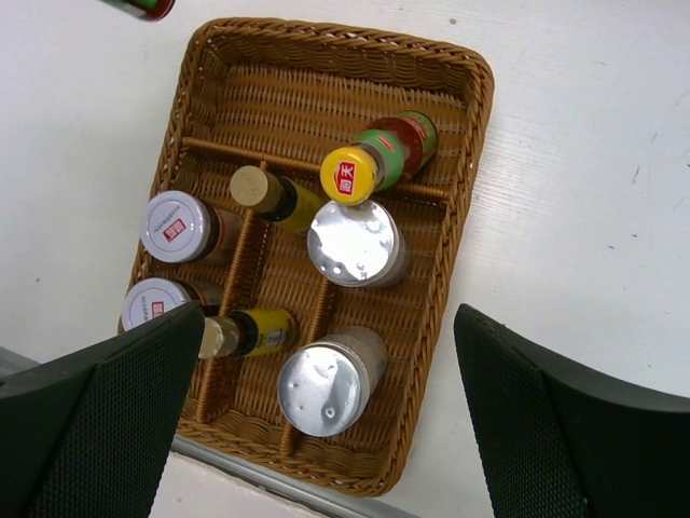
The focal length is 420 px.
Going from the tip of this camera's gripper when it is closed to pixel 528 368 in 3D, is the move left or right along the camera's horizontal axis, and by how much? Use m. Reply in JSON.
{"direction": "right", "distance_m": 0.045}

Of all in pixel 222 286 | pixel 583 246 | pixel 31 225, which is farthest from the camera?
pixel 31 225

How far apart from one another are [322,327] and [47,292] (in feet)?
1.150

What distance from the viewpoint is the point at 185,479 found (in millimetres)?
451

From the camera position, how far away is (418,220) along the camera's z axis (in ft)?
1.354

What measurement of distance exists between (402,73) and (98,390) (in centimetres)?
38.5

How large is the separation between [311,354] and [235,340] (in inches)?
2.47

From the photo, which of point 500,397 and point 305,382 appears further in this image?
point 305,382

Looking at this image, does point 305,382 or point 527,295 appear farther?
point 527,295

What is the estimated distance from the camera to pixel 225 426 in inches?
15.91

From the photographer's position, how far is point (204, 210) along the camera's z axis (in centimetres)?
35.7

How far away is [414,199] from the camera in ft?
1.297

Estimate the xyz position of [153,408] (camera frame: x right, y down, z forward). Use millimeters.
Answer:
(-52, 38, 113)

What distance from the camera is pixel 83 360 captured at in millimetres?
92

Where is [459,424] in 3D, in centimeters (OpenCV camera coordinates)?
(11.0, 15.2, 40.3)

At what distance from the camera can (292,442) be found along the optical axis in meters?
0.381

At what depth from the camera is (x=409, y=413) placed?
0.352 meters

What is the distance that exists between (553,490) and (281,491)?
419mm

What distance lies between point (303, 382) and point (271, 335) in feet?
0.312

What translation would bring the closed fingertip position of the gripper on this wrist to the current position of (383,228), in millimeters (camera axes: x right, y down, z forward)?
(30, -40, 117)

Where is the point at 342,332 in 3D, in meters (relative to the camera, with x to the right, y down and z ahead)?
(-0.003, 0.055, 0.347)

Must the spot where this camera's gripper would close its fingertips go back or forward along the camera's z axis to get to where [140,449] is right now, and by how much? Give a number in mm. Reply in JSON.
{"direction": "back", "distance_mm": 44}

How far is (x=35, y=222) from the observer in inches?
19.94

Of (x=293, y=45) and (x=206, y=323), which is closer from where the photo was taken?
(x=206, y=323)

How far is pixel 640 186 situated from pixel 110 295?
559 millimetres

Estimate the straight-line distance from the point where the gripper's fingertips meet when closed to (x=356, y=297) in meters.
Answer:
0.274

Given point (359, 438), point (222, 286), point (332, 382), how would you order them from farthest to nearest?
point (222, 286) > point (359, 438) > point (332, 382)
